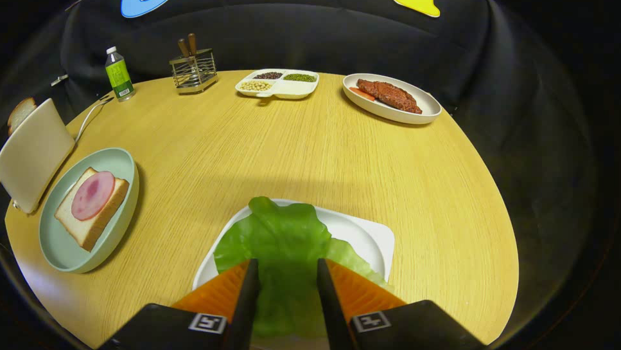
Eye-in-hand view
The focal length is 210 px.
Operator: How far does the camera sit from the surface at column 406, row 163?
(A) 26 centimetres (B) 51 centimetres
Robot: A
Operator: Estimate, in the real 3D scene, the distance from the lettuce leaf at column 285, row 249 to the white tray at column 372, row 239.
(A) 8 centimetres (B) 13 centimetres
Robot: A
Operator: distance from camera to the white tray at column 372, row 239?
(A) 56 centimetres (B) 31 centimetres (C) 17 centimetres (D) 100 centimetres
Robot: C
